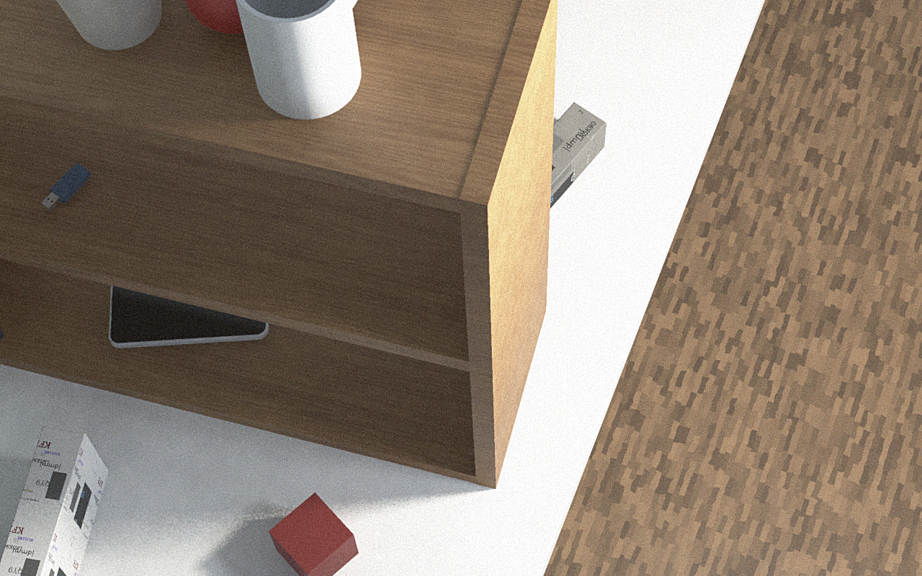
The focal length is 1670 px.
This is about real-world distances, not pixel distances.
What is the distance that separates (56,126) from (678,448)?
4.003 ft

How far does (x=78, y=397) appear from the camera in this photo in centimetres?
149.6

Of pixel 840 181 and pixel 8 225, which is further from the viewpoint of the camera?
pixel 840 181

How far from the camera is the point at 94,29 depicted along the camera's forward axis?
1.04 meters

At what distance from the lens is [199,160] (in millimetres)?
1304

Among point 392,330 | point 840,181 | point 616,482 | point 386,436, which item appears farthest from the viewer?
point 840,181

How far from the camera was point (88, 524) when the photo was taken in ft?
4.69

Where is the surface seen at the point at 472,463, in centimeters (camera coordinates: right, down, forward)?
(1.0, 15.1, 143.8)

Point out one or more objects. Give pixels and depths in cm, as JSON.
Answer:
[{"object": "block", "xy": [314, 539], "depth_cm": 137.7}]

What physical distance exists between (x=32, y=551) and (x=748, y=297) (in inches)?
52.42

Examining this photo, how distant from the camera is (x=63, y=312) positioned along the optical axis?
4.969 feet

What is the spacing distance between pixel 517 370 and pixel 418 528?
6.50 inches

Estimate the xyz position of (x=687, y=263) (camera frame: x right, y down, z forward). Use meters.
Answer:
(0.331, -0.036, 2.442)

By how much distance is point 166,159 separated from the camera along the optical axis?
4.282 feet

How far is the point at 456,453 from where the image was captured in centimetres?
144.2

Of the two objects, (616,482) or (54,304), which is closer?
(54,304)

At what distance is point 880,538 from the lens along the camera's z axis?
2.25 metres

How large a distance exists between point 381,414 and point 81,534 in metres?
0.27
